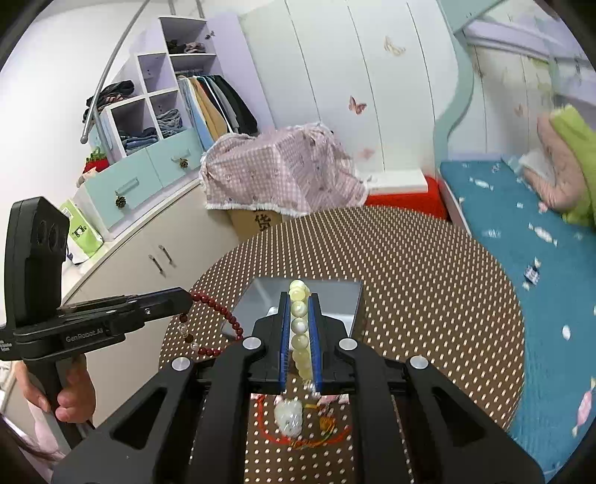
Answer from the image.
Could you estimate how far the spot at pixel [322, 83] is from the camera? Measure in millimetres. around 1278 mm
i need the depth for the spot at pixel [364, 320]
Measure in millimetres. around 270 mm
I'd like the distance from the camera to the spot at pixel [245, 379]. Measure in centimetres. around 6.3 cm
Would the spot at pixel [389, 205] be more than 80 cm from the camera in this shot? yes
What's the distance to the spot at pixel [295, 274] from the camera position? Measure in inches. around 15.5 in
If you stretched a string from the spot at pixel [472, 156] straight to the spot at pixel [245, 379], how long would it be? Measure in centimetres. around 177.3 cm
